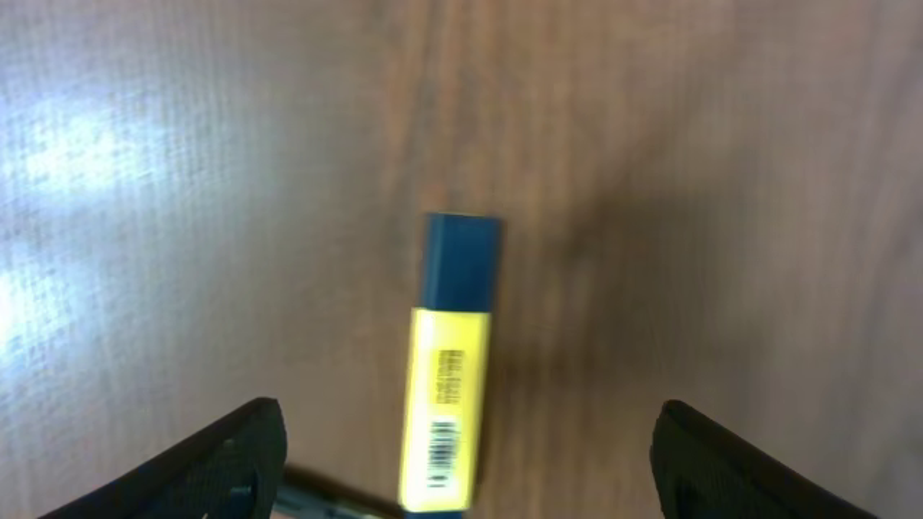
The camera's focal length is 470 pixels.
Lateral shift needed to align the end effector with the yellow highlighter @ 449,389? -> Left 0.5 centimetres
Measured only along the gripper's pointing direction, how far away from the fingertips is the yellow highlighter @ 449,389? -> ~5.6 centimetres
